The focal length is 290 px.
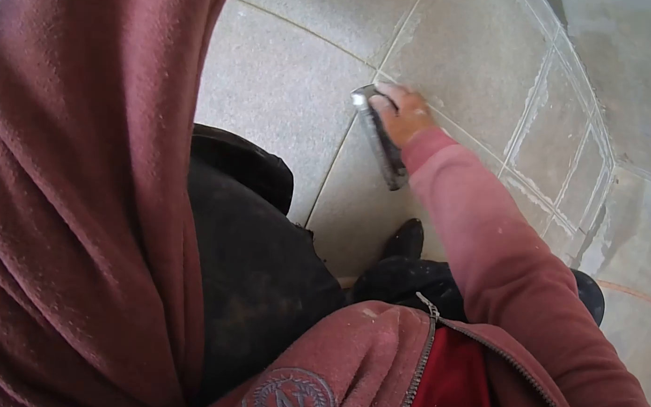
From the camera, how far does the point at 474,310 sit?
0.807 ft

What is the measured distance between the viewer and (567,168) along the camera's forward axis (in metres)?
0.704

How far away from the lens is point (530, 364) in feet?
0.383

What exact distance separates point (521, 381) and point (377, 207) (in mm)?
409

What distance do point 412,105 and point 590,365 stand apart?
1.113 feet

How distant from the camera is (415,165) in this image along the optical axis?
345 millimetres

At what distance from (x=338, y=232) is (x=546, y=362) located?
1.302ft

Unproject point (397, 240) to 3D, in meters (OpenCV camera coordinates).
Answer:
(0.141, 0.071, 0.548)

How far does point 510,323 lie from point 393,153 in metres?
0.285

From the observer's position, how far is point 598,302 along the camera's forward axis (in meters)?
0.225

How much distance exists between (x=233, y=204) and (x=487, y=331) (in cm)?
18.3

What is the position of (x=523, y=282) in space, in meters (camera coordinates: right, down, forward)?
(0.177, 0.071, 0.208)

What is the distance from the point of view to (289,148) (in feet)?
1.386

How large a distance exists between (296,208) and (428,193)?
220 mm

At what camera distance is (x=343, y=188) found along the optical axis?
1.549 ft

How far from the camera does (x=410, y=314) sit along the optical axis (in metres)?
0.193

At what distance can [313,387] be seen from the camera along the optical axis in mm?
96

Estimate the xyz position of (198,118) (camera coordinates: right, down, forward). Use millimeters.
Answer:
(-181, -119, 364)
